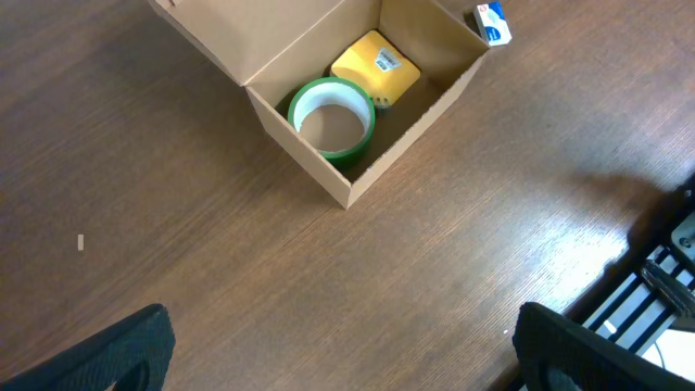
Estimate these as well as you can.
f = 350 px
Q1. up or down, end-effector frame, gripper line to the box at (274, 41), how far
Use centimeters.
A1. up 6 centimeters

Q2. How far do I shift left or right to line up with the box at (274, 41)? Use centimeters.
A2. left 7 centimeters

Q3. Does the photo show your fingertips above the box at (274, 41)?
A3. no

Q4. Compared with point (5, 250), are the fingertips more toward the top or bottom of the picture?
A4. bottom

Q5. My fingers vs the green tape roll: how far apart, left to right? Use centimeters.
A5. left 2 centimeters

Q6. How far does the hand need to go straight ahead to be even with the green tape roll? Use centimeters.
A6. 33 centimeters

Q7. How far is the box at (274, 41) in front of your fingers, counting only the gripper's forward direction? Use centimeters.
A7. 28 centimeters

